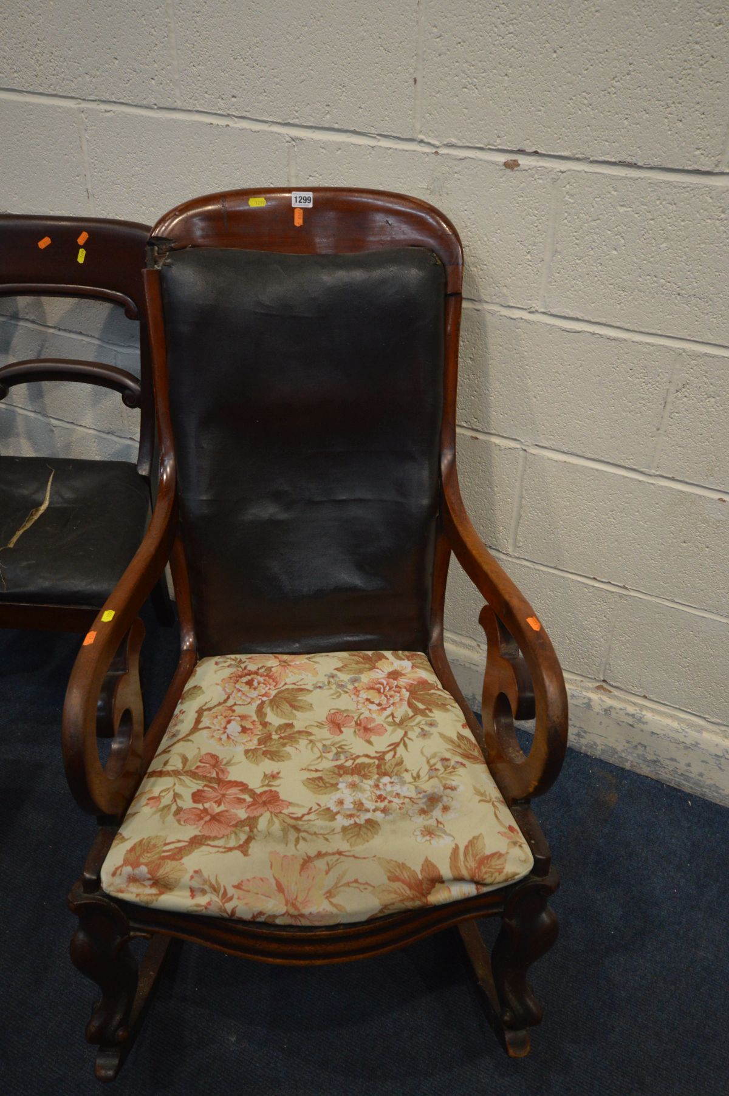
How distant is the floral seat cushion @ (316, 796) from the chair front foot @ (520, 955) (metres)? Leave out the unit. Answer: 0.34
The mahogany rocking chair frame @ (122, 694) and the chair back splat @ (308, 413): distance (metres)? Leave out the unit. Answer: 0.48
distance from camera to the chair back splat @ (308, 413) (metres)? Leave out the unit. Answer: 1.65
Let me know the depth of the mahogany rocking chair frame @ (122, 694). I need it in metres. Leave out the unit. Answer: 1.49
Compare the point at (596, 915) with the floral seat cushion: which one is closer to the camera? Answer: floral seat cushion
